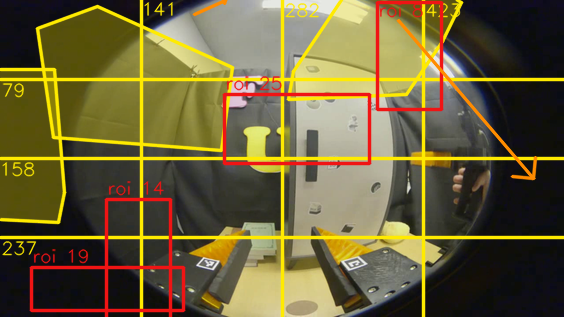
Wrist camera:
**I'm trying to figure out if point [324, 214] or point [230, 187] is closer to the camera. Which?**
point [324, 214]

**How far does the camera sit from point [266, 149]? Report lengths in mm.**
933

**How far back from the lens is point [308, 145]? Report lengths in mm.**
388

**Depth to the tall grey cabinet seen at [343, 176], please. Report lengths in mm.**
413

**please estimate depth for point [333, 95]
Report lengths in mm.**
408

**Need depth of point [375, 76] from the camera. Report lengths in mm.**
417

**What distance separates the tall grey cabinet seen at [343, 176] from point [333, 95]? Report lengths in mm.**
311

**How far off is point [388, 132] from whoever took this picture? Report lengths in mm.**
421

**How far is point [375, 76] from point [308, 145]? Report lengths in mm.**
525

